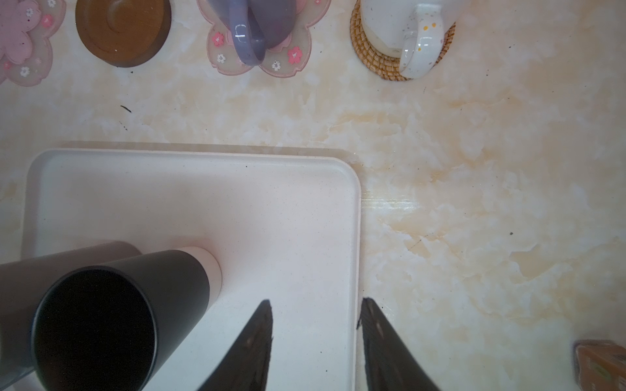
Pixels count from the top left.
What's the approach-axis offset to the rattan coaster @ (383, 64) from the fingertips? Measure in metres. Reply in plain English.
The forward distance from the fingertips along the gripper's axis to the rattan coaster @ (383, 64) is 0.198 m.
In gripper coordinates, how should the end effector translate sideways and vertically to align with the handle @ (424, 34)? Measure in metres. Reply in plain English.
In the tool frame, pointing the fingers straight at the handle @ (424, 34) calls for a shift of 0.072 m to the right and 0.108 m up.
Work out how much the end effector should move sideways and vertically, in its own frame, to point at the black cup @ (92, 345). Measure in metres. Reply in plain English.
The alignment correction needed for the black cup @ (92, 345) in the tool frame is 0.165 m to the left and 0.082 m down.
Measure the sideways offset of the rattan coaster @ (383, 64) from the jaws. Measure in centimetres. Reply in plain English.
The side-to-side move that centers the gripper on the rattan coaster @ (383, 64) is 7.0 cm to the right.
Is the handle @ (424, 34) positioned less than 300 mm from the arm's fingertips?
Yes.
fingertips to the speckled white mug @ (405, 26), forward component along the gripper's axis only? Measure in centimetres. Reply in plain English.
To be level with the speckled white mug @ (405, 26), the gripper must still advance 14.5 cm.
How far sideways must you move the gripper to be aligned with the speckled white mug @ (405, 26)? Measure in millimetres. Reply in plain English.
For the fingers to line up with the speckled white mug @ (405, 26), the hand should shift 70 mm to the right.
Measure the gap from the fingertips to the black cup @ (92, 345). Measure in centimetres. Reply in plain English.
The black cup @ (92, 345) lies roughly 18.7 cm from the fingertips.
